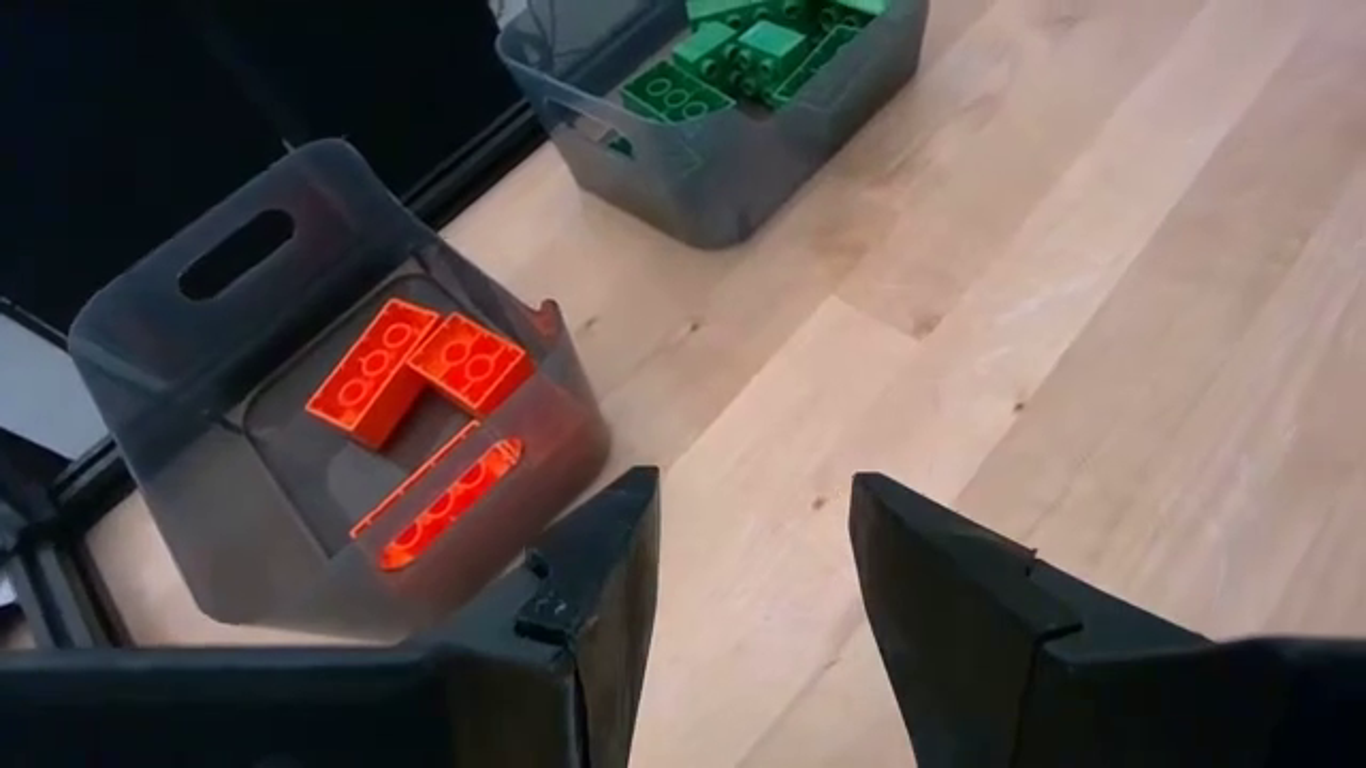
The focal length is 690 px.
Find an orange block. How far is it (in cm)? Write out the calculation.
Position in the image: (368, 393)
Endpoints: (342, 427), (432, 312)
Apparent span = √((432 − 342)² + (427 − 312)²) = 146 px
Physical span ≈ 6.3 cm
Depth = focal length × physical span / apparent span = 690 × 6.3 / 146 = 29.8 cm
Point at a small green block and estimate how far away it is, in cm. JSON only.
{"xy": [666, 94], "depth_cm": 35.4}
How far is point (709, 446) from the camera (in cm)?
27.9
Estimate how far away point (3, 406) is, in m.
1.167
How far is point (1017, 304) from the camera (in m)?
0.283
